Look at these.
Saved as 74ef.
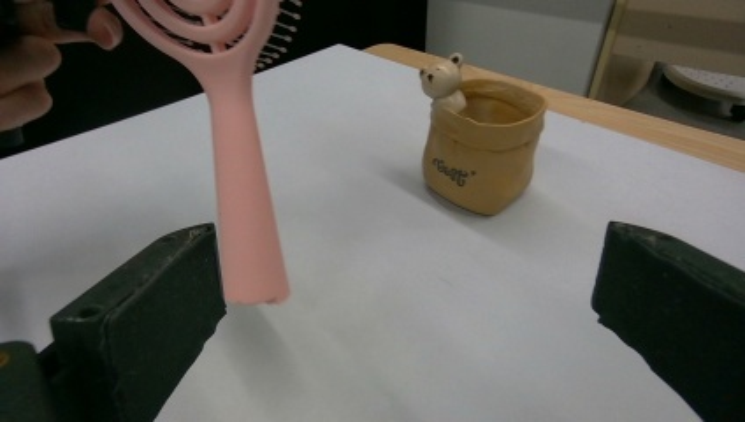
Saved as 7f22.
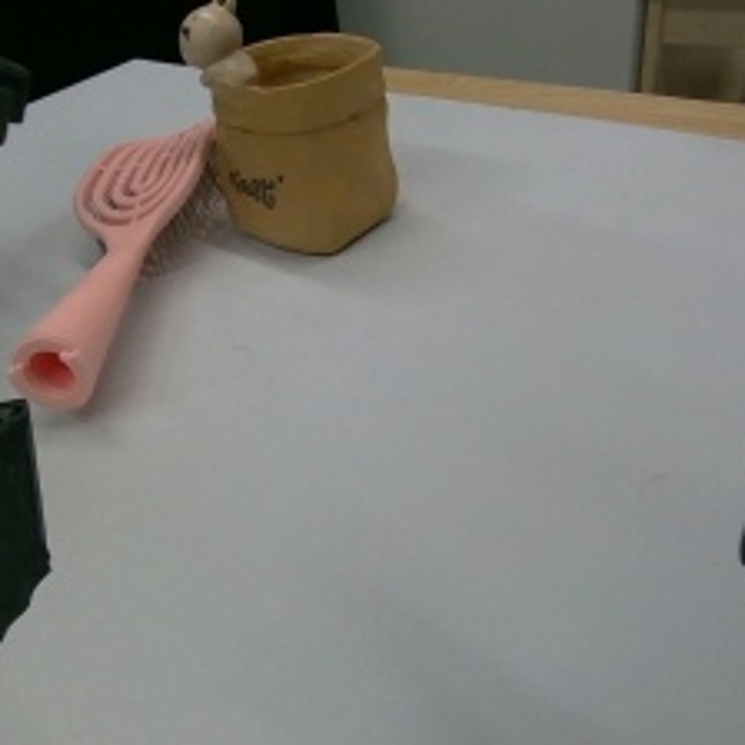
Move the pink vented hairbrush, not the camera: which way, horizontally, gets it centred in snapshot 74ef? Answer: right
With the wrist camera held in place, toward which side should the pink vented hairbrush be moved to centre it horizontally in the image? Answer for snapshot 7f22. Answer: right
